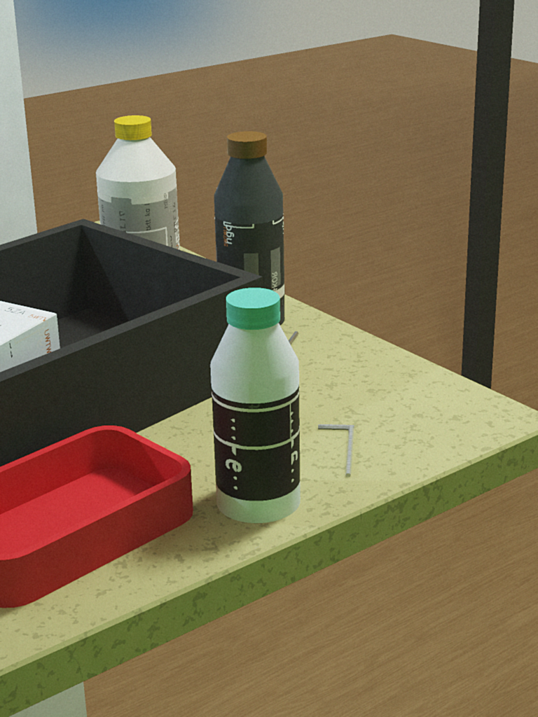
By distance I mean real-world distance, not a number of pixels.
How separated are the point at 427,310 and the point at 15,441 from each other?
2.70m

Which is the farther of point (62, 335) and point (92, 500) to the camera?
point (62, 335)

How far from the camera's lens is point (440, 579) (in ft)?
7.41

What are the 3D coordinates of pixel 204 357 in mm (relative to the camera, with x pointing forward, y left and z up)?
(868, 44, 1)

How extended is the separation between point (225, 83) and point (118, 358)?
5308 millimetres

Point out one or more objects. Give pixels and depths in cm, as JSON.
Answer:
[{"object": "hex key", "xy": [349, 442], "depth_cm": 81.4}]

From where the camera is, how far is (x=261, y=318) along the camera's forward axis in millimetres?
692

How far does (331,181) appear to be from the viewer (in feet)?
14.73

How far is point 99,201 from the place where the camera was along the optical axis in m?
1.05

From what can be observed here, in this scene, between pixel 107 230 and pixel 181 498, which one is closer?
pixel 181 498

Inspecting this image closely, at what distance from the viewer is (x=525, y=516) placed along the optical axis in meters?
2.44

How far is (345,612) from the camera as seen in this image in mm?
2175

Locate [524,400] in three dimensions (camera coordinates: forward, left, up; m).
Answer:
(2.895, -0.588, -0.096)

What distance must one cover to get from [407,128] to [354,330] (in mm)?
4275

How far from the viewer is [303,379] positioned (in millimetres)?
909

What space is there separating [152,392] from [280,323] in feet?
0.62

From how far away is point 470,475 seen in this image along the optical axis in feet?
2.62

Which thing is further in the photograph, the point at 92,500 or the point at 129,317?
the point at 129,317
